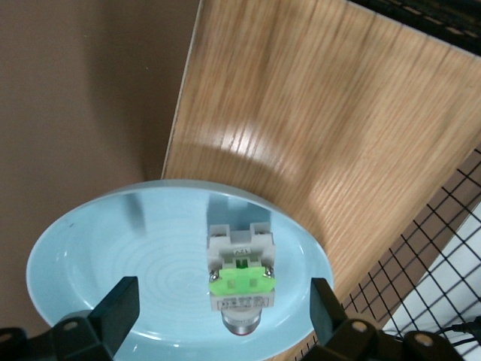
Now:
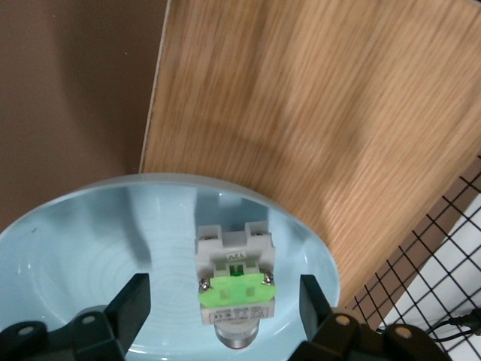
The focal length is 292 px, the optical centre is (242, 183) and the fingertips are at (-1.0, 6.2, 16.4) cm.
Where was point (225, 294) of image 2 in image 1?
[231, 284]
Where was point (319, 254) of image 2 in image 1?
[316, 252]
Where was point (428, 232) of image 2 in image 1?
[414, 236]
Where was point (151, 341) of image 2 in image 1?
[165, 328]
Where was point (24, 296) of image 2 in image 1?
[59, 282]
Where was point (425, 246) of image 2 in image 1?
[412, 249]
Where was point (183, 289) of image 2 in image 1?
[195, 281]
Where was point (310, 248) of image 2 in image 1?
[307, 247]
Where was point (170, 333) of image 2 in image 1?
[183, 321]
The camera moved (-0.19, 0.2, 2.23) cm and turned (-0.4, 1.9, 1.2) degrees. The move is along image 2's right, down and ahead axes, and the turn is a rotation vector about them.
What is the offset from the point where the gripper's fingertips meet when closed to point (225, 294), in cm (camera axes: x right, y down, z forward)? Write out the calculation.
In image 1: (231, 284)
Lens distortion: small
Without the rotation = (231, 284) rotated by (0.4, -1.9, -1.2) degrees = (223, 282)
Shift in y = 282 - 294 = -12 px
Pixels from centre = 282 - 183 = 99 px
Depth = (focal length · move down - pixels from centre · move ahead) / shift = (292 · 0.2 - 99 · 2.23) / (-12) = (58.4 - 220.77) / (-12) = -162.37 / (-12) = 13.5 cm
Right of the camera = (x - centre x) · depth / focal length = (225 - 242) · 13.5 / 292 = -0.8 cm
Down from the camera = (y - centre y) · depth / focal length = (294 - 183) · 13.5 / 292 = 5.1 cm
From the fingertips = (right, down, depth) - fingertips = (-0.8, 5.1, 13.5) - (-1.0, 6.2, 16.4) = (0.2, -1.1, -2.9) cm
Between the fingers? maybe
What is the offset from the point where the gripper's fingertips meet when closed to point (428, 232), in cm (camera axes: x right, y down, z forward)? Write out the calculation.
In image 1: (414, 236)
Lens distortion: small
Without the rotation = (414, 236) rotated by (0.4, -1.9, -1.2) degrees = (402, 229)
Shift in x = 402 - 428 = -26 px
Pixels from centre = 402 - 242 = 160 px
Depth = (focal length · move right - pixels from centre · move ahead) / shift = (292 · (-0.19) - 160 · 2.23) / (-26) = (-55.48 - 356.8) / (-26) = -412.28 / (-26) = 15.9 cm
Right of the camera = (x - centre x) · depth / focal length = (428 - 242) · 15.9 / 292 = 10.1 cm
Down from the camera = (y - centre y) · depth / focal length = (232 - 183) · 15.9 / 292 = 2.7 cm
From the fingertips = (right, down, depth) - fingertips = (10.1, 2.7, 15.9) - (-1.0, 6.2, 16.4) = (11.1, -3.5, -0.5) cm
Between the fingers? no
